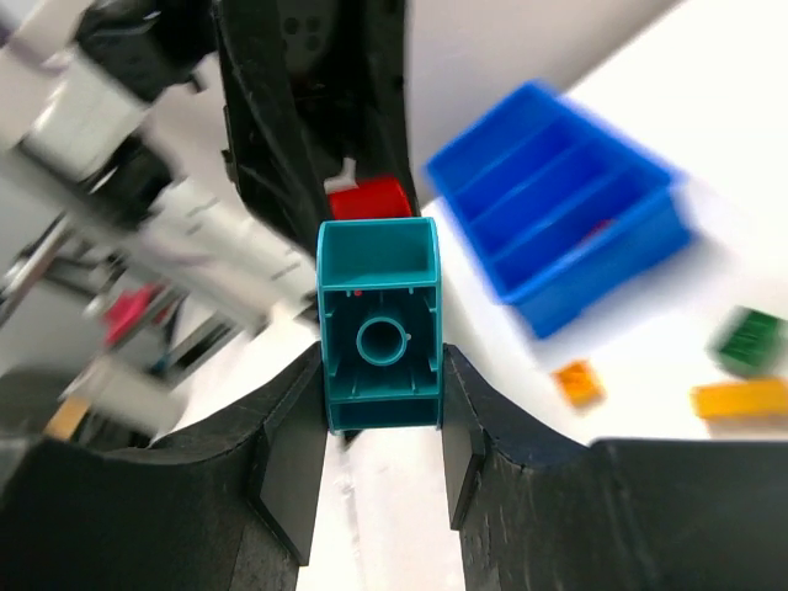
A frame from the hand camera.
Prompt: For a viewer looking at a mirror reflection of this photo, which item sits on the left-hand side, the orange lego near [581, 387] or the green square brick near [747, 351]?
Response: the green square brick

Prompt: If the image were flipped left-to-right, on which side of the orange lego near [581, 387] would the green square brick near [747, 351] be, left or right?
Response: left

